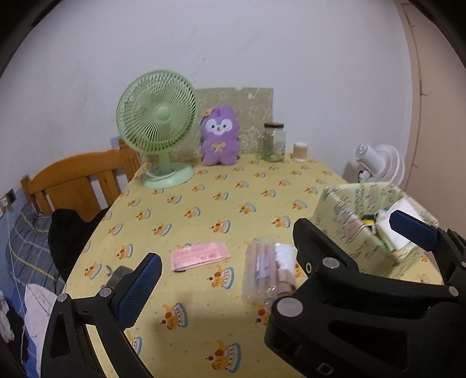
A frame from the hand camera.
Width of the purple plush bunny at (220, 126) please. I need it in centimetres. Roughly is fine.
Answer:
About 12 centimetres, judging by the image.
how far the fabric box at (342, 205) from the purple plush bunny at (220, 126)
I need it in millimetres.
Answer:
Looks like 493 millimetres.
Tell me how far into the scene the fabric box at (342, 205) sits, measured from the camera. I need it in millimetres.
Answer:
Roughly 206 millimetres from the viewpoint.
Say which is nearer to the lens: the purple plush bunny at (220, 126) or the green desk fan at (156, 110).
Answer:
Looks like the green desk fan.
